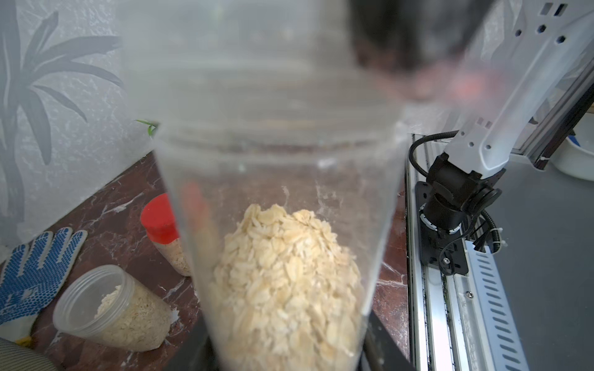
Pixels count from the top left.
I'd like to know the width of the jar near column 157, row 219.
That'd be about 3.7 centimetres.
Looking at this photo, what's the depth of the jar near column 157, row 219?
It's about 28.1 centimetres away.
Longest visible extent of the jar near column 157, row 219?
Looks like 10.3 centimetres.
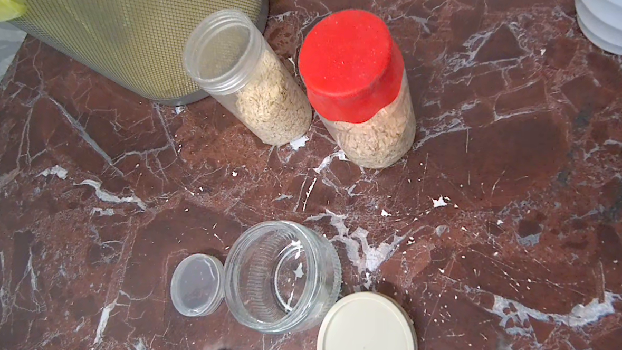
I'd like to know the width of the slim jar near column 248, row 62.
That'd be about 6.0 centimetres.
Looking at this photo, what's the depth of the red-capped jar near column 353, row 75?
It's about 22.9 centimetres away.
